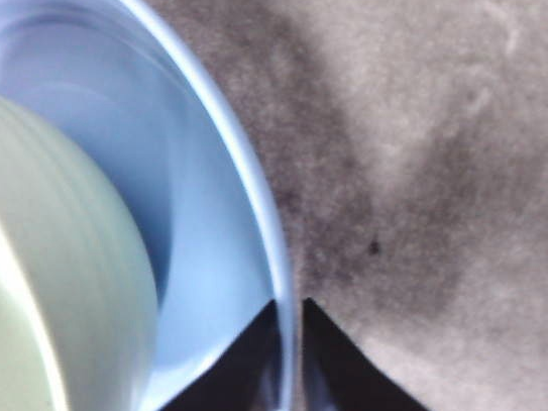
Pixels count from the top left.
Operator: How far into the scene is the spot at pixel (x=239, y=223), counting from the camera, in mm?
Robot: approx. 128 millimetres
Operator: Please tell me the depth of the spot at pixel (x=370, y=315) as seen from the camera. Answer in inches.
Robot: approx. 4.7 inches
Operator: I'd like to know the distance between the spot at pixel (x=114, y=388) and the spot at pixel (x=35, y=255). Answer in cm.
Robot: approx. 3.6 centimetres
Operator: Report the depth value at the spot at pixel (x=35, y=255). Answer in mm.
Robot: approx. 93 millimetres
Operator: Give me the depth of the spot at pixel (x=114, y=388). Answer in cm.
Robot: approx. 10.6 centimetres
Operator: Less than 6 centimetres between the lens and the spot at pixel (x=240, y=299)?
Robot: no
